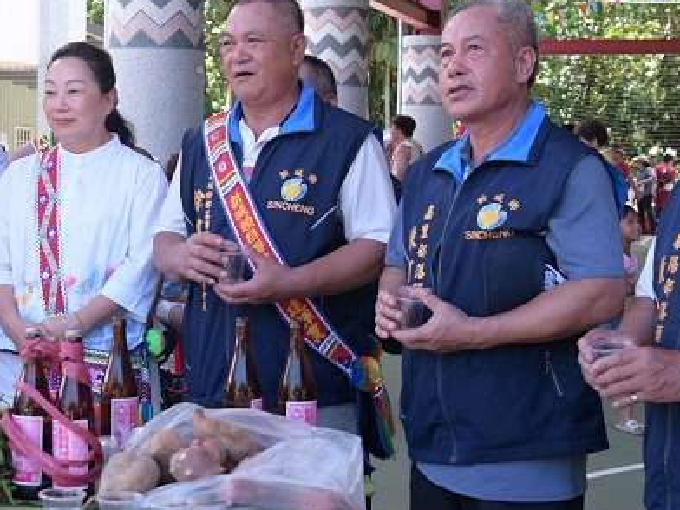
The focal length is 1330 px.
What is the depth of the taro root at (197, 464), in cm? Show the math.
Opposite edges: (170, 464), (224, 464)
True size ≈ 9.5 cm
Apparent size = 224 − 170 = 54 px
Distance = focal length × true size / apparent size = 1330 × 9.5 / 54 = 234.0 cm
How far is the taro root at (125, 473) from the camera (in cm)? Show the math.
Opposite edges: (100, 476), (161, 476)
True size ≈ 10.6 cm
Apparent size = 161 − 100 = 61 px
Distance = focal length × true size / apparent size = 1330 × 10.6 / 61 = 231.1 cm
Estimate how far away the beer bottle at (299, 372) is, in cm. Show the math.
Opposite edges: (290, 322), (310, 425)
True size ≈ 23.2 cm
Apparent size = √((310 − 290)² + (425 − 322)²) = 105 px
Distance = focal length × true size / apparent size = 1330 × 23.2 / 105 = 293.9 cm
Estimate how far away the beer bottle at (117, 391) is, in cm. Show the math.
Opposite edges: (116, 321), (121, 444)
True size ≈ 26.9 cm
Apparent size = √((121 − 116)² + (444 − 321)²) = 123 px
Distance = focal length × true size / apparent size = 1330 × 26.9 / 123 = 290.9 cm
